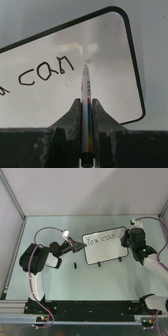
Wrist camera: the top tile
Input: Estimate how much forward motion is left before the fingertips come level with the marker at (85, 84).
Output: Approximately 0.020 m.
